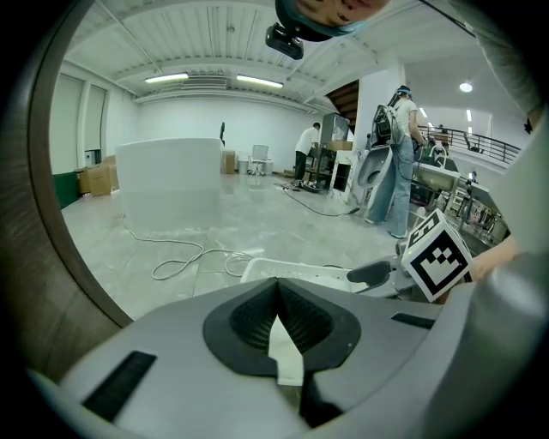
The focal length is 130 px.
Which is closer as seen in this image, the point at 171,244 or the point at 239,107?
the point at 171,244

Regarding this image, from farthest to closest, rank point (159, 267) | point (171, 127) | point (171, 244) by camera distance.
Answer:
point (171, 127)
point (171, 244)
point (159, 267)

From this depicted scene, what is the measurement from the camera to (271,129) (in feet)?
13.202

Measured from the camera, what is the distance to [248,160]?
4.024m

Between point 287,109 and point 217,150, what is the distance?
467.8 cm

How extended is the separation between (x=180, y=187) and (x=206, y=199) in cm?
17.9

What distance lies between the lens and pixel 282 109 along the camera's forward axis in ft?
12.365

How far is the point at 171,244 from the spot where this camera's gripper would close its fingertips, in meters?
0.801

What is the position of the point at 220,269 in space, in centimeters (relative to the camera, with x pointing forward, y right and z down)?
(55.2, -26.1, 24.4)

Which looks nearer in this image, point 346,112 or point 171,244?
point 171,244

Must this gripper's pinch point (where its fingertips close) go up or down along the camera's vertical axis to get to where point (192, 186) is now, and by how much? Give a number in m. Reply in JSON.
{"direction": "up", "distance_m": 0.241}

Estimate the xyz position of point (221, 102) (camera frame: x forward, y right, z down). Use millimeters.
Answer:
(3250, -1784, -3737)

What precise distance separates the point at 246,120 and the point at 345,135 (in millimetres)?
3227

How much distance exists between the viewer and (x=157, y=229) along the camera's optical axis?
0.717m

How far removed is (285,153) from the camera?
4.523 metres

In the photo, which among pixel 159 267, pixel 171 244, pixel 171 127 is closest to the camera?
pixel 159 267

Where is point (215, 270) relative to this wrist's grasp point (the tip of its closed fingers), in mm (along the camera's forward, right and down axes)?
(432, -286, 192)

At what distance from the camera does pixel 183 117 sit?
10.289ft

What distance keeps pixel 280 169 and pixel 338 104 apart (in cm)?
323.3

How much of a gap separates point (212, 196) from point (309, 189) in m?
2.152

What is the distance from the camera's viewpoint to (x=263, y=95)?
335.7 cm

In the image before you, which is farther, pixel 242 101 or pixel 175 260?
pixel 242 101

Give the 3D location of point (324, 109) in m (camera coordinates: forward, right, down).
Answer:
(3.750, 1.726, -3.879)

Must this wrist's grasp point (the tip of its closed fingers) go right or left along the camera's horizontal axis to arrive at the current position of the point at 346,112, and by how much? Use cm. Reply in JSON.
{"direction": "right", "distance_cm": 249.1}

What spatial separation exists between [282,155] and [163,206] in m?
4.530

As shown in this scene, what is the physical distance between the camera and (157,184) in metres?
0.636

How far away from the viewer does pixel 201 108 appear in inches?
124.88
